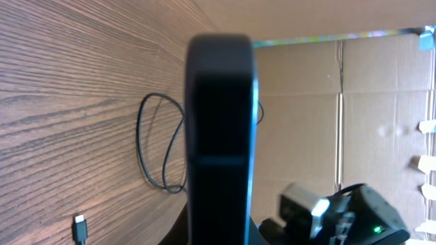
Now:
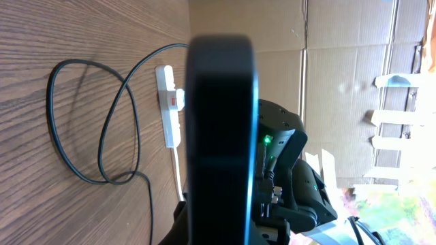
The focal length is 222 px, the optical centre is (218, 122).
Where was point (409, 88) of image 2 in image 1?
out of view
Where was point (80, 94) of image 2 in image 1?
[155, 118]
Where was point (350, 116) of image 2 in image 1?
[393, 161]
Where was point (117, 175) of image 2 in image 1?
[170, 186]
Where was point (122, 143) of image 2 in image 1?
[176, 160]
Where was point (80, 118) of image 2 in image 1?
[153, 135]
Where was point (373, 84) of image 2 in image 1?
[417, 129]
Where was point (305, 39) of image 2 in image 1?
[341, 84]
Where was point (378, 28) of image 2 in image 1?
[417, 75]
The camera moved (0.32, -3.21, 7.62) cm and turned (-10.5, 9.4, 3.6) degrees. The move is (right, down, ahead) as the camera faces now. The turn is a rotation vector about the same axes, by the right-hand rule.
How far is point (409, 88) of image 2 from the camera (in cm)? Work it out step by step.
In image 1: out of view, so can't triangulate
Depth: about 83.2 cm
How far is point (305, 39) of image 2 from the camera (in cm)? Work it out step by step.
In image 1: (341, 84)
Lens distortion: small
Without the rotation = (341, 84) rotated by (10.5, -9.4, -3.6) degrees = (298, 38)
Parallax in x = 298 - 305 = -7 px, too small to triangulate
Depth: about 83.4 cm
